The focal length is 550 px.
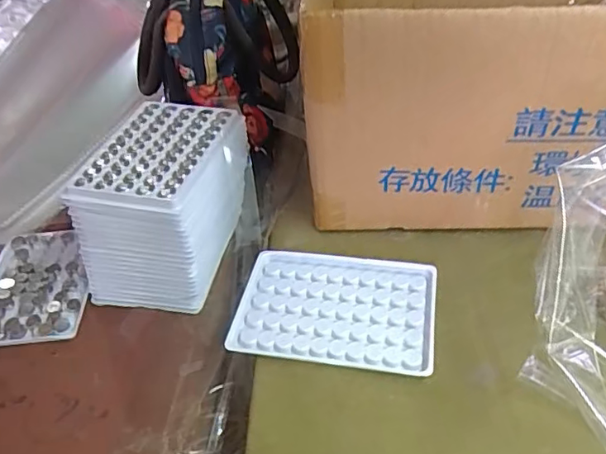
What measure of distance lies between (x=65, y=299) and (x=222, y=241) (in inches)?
5.33

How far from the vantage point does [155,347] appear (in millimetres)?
421

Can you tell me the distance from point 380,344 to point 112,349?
8.24 inches

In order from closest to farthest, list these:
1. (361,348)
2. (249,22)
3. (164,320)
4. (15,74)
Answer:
1. (361,348)
2. (164,320)
3. (249,22)
4. (15,74)

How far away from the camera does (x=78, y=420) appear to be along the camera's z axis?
0.38m

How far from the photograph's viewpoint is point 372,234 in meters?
0.43

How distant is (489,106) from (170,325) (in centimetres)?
28.4

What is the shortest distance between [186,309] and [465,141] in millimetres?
244

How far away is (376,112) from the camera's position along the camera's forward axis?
35.8 cm

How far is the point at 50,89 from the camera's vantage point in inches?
26.30

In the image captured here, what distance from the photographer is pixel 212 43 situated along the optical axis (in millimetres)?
448

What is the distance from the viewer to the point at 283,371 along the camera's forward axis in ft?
1.13

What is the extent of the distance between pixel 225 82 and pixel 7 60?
36.5 cm

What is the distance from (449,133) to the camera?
1.198ft

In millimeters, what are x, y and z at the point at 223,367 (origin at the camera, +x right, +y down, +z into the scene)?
(-56, 100, 392)

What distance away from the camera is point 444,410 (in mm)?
316

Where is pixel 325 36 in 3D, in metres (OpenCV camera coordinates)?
(0.013, -0.114, 0.332)

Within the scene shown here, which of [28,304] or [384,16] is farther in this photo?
[28,304]

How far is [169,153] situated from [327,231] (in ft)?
0.44

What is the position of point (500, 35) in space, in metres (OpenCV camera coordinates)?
(0.113, -0.110, 0.318)

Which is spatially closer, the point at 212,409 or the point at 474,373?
the point at 474,373

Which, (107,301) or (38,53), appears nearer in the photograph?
(107,301)

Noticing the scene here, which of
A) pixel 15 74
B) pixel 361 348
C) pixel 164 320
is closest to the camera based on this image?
pixel 361 348
